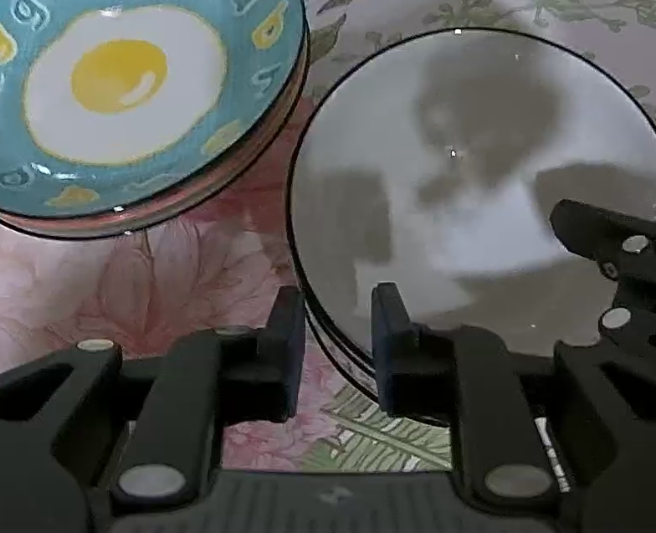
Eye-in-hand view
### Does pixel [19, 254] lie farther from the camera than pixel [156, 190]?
Yes.

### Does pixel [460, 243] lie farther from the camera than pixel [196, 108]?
No.

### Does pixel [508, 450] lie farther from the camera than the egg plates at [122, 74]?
No.

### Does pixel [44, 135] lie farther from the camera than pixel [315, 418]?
Yes.

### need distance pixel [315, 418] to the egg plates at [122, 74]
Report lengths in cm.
19.5 centimetres.

